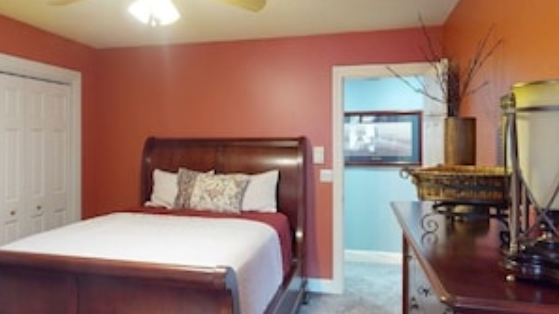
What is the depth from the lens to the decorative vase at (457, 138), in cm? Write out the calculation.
Opposite edges: (459, 115), (459, 166)
Actual size across the line of sight ≈ 24.5 cm
Apparent size = 166 - 115 = 51 px
Focal length ≈ 480 px
Distance from the camera = focal length * actual size / apparent size = 480 * 24.5 / 51 = 230.6 cm
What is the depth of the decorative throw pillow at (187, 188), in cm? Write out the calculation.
Opposite edges: (189, 169), (179, 209)
Actual size across the line of sight ≈ 37.4 cm
Apparent size = sqrt((189 - 179)^2 + (209 - 169)^2) = 41 px
Distance from the camera = focal length * actual size / apparent size = 480 * 37.4 / 41 = 437.9 cm
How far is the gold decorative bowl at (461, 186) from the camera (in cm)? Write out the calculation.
Opposite edges: (402, 176), (507, 179)
Actual size across the line of sight ≈ 37.9 cm
Apparent size = sqrt((507 - 402)^2 + (179 - 176)^2) = 105 px
Distance from the camera = focal length * actual size / apparent size = 480 * 37.9 / 105 = 173.3 cm
